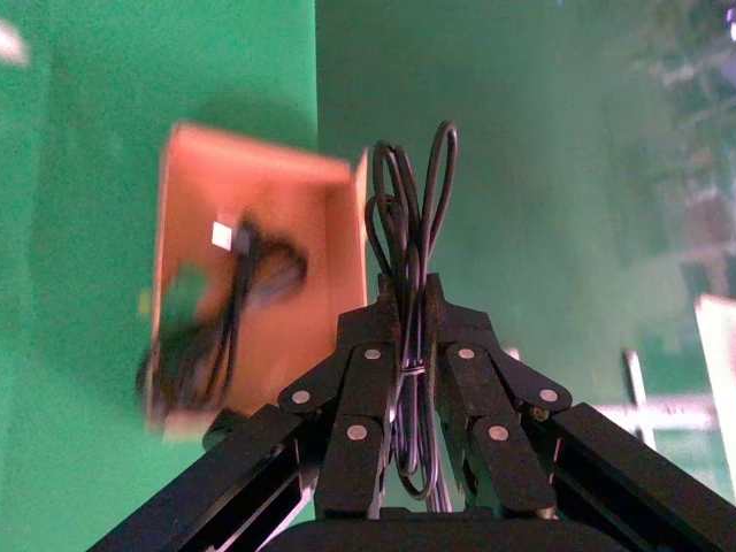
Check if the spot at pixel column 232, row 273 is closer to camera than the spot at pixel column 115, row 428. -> No
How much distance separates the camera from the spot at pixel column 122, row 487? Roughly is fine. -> Depth: 0.37 meters.
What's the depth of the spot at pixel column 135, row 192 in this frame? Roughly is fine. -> It's roughly 0.42 meters from the lens.
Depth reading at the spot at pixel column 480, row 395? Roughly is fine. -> I'd say 0.10 meters.
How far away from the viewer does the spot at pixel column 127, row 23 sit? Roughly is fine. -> I'd estimate 0.45 meters.
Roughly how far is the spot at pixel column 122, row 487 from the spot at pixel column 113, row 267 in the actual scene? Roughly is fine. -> I get 0.17 meters.
